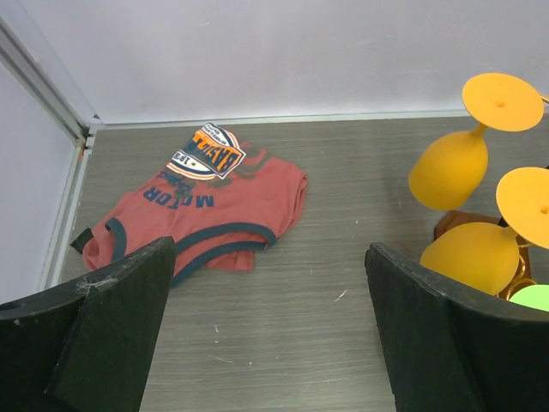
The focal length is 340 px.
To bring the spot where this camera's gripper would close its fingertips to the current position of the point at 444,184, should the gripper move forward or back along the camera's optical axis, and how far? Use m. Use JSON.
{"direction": "forward", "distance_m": 0.266}

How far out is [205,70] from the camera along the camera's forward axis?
55.9 cm

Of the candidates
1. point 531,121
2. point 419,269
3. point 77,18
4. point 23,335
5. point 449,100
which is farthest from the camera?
point 449,100

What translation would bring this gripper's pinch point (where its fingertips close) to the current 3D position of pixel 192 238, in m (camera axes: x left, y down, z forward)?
(0.116, 0.027, 0.337)

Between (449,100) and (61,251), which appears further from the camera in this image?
(449,100)

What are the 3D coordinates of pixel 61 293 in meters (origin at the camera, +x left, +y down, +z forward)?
(0.054, 0.022, 0.084)

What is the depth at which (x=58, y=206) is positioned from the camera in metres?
0.597

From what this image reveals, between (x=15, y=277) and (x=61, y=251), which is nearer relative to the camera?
(x=15, y=277)

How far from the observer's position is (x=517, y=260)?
1.061 feet

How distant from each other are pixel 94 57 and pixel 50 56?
0.068 m

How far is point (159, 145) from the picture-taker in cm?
62.1

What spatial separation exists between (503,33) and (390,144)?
23.3 centimetres

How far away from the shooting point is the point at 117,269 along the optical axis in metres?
0.103

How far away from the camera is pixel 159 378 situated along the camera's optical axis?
0.451 m

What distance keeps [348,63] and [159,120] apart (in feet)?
1.208

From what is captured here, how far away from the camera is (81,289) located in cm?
8.7

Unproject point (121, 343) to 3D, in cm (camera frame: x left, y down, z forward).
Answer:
(4.5, 4.0, 9.8)

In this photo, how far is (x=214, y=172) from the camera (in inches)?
22.73

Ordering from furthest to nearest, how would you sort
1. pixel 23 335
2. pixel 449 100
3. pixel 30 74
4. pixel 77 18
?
pixel 449 100
pixel 30 74
pixel 77 18
pixel 23 335

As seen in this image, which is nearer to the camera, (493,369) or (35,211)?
(493,369)

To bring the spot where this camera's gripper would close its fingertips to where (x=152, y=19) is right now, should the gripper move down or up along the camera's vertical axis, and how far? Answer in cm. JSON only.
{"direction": "up", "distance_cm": 28.5}

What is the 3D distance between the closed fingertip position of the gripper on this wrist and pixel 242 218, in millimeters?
368

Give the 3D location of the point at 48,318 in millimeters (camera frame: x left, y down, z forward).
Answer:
(45, 22, 66)

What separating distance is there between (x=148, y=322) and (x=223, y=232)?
385 mm

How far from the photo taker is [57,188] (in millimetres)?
603

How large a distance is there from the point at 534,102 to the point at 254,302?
0.410m

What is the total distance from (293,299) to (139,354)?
0.400 m
